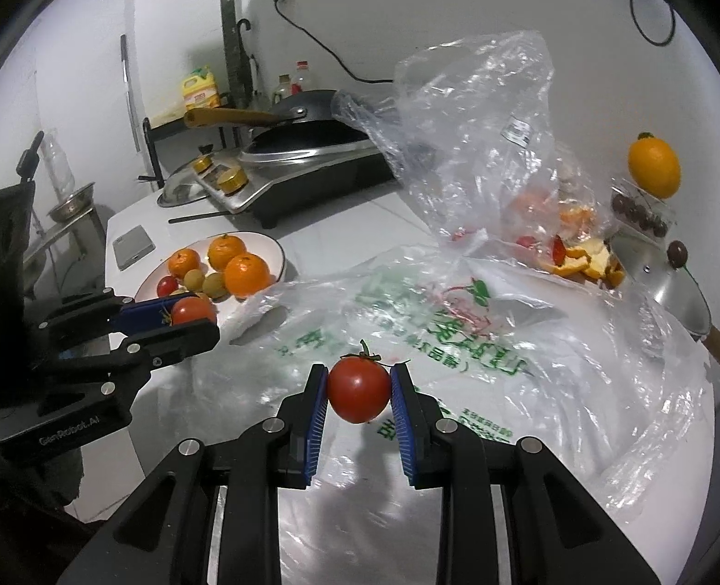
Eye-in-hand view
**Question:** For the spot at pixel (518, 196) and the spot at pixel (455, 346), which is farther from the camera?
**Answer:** the spot at pixel (518, 196)

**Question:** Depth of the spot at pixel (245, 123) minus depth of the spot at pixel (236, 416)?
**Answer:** 0.189 m

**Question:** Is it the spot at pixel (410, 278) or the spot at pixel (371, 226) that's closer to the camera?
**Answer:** the spot at pixel (410, 278)

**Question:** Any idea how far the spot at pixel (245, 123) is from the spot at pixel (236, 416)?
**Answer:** 0.414 m

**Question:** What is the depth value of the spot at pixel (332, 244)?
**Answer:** 0.338 m

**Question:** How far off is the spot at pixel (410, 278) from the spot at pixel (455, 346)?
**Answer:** 0.068 m

